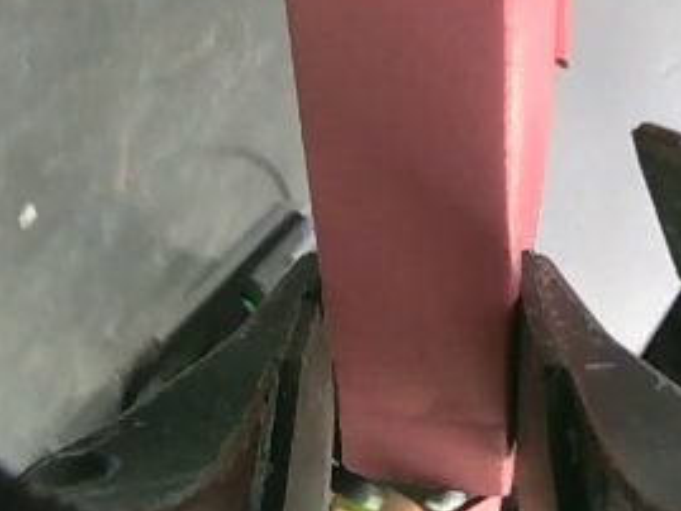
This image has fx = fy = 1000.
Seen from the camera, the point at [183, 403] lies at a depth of 4 in.
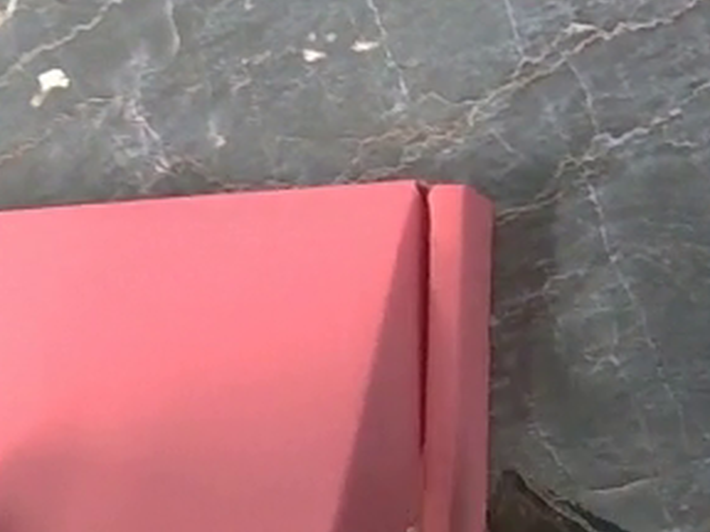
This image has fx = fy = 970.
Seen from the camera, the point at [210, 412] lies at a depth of 6 in.
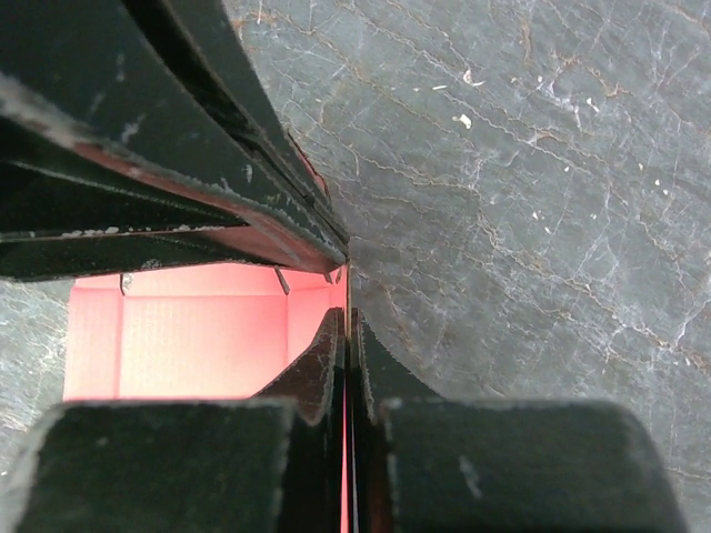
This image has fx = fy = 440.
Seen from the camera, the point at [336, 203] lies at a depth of 9 in.
